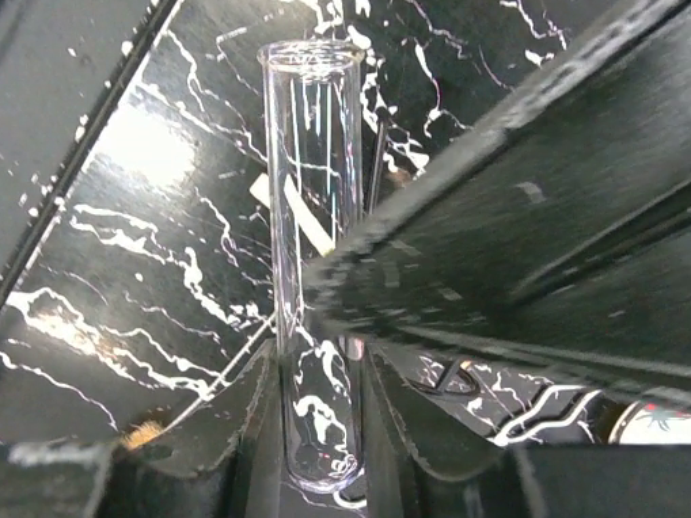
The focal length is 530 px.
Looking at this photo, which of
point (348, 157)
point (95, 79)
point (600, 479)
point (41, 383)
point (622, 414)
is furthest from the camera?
point (622, 414)

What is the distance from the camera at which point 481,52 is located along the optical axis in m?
0.315

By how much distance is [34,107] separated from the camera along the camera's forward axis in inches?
10.55

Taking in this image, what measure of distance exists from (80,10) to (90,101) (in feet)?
0.141

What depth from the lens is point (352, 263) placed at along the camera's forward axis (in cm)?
9.3

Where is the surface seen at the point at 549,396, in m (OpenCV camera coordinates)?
(0.146, 0.099, 0.381)

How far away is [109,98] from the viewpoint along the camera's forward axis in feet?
0.906

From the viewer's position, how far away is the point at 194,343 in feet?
1.035

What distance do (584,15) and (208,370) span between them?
31.0cm

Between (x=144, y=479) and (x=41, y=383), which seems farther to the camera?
(x=41, y=383)

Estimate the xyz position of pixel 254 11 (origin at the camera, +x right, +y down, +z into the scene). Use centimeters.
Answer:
(-4.8, -13.0, 28.4)

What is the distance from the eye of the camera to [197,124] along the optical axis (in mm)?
289

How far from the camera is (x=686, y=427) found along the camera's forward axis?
0.412 m

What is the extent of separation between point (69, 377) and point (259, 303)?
0.120 m

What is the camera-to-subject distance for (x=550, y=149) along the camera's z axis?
2.93 inches

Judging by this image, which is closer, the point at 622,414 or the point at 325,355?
the point at 325,355

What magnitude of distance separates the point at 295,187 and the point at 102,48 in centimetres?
21.8

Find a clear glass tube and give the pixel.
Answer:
[312,157]
